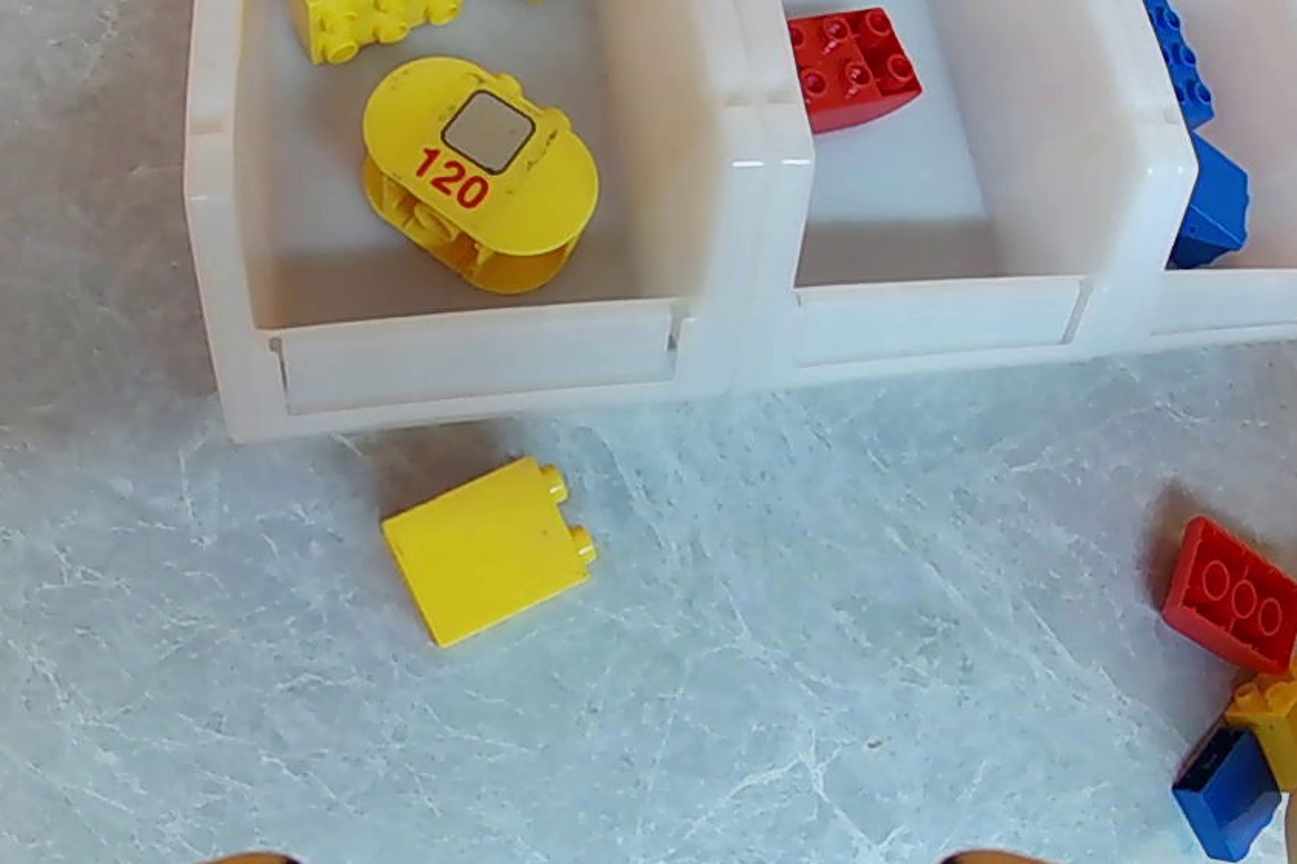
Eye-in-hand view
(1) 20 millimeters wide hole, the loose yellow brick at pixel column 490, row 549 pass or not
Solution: Nope
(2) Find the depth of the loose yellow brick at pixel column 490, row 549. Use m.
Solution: 0.233 meters, roughly.
